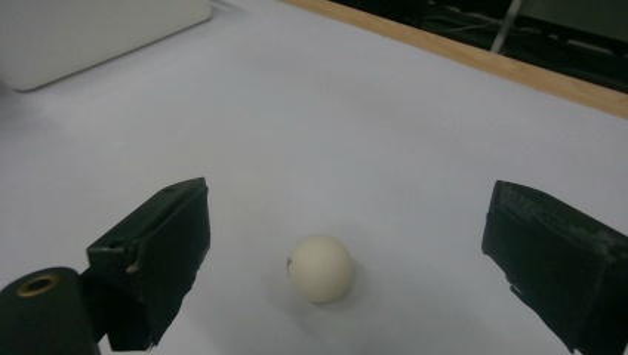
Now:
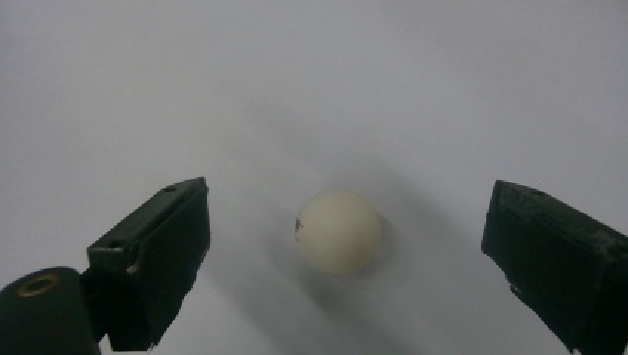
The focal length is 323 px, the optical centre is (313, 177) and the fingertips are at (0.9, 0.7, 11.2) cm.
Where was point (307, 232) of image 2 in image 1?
[297, 265]
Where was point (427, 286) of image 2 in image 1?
[400, 314]
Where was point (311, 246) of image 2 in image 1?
[300, 275]
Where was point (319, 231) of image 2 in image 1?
[307, 264]
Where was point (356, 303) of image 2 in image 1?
[338, 329]
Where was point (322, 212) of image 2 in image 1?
[310, 249]
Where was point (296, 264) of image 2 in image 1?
[285, 296]
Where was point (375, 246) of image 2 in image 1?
[352, 280]
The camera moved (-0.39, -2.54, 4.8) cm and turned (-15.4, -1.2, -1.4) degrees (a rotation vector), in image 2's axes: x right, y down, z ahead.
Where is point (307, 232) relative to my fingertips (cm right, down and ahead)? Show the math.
In image 1: (297, 265)
Lens distortion: small
Without the rotation = (297, 265) rotated by (15.4, 1.2, 1.4) degrees = (303, 176)
Shift in y = 176 − 232 = -56 px
Pixels from centre = 176 − 177 = -1 px
Depth = (focal length × move down − pixels from centre × move ahead) / shift = (323 × (-2.54) − (-1) × 4.8) / (-56) = (-820.42 − (-4.8)) / (-56) = -815.62 / (-56) = 14.6 cm
Right of the camera = (x − centre x) × depth / focal length = (307 − 313) × 14.6 / 323 = -0.3 cm
Down from the camera = (y − centre y) × depth / focal length = (232 − 177) × 14.6 / 323 = 2.5 cm
From the fingertips = (right, down, depth) − fingertips = (-0.3, 2.5, 14.6) − (0.9, 0.7, 11.2) = (-1.2, 1.8, 3.4) cm
Between the fingers? no
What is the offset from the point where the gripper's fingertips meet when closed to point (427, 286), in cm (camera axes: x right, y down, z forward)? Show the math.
In image 1: (400, 314)
Lens distortion: small
Without the rotation = (400, 314) rotated by (15.4, 1.2, 1.4) degrees = (399, 222)
Shift in y = 222 − 286 = -64 px
Pixels from centre = 222 − 177 = 45 px
Depth = (focal length × move down − pixels from centre × move ahead) / shift = (323 × (-2.54) − 45 × 4.8) / (-64) = (-820.42 − 216) / (-64) = -1036.42 / (-64) = 16.2 cm
Right of the camera = (x − centre x) × depth / focal length = (427 − 313) × 16.2 / 323 = 5.7 cm
Down from the camera = (y − centre y) × depth / focal length = (286 − 177) × 16.2 / 323 = 5.5 cm
From the fingertips = (right, down, depth) − fingertips = (5.7, 5.5, 16.2) − (0.9, 0.7, 11.2) = (4.8, 4.8, 5.0) cm
Between the fingers? no
